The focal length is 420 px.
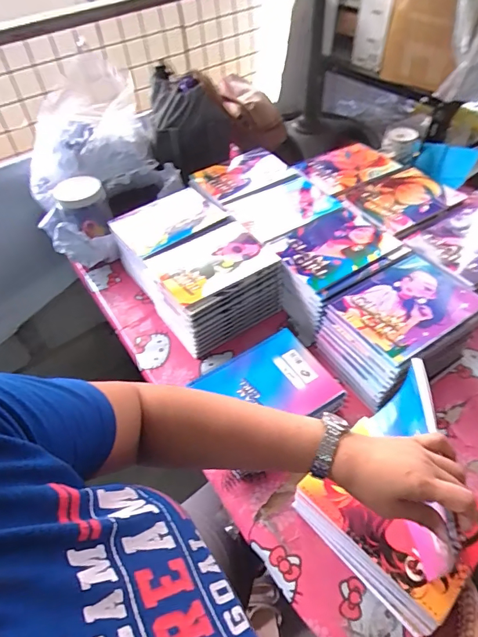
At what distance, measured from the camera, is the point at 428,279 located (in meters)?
0.705

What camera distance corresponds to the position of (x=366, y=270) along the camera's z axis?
2.398 ft

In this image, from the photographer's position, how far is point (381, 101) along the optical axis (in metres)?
1.585

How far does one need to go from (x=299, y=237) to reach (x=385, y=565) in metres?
0.534

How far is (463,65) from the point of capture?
951 mm

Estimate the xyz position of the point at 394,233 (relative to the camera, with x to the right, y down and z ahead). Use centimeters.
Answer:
(29.2, -16.0, 79.9)

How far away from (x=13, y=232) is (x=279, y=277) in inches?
27.27

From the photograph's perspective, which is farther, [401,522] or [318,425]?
[401,522]

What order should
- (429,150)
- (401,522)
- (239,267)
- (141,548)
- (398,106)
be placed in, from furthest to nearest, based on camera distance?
(398,106) > (429,150) > (239,267) > (401,522) > (141,548)

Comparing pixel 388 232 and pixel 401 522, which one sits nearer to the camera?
pixel 401 522

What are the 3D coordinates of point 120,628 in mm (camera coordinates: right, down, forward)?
(-67, 176, 241)

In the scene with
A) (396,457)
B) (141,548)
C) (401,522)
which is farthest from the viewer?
(401,522)

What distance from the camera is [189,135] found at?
111.9cm

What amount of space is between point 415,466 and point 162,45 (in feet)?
3.663

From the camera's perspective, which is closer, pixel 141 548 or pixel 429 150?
pixel 141 548

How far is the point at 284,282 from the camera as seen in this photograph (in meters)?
0.793

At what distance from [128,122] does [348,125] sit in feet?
2.114

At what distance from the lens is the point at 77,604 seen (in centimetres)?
22.9

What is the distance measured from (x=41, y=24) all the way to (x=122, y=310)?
59.2 cm

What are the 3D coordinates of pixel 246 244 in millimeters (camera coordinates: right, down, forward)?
(15, -138, 792)

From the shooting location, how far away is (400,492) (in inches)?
14.90

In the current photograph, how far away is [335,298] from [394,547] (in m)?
0.364

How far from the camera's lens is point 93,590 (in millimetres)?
240
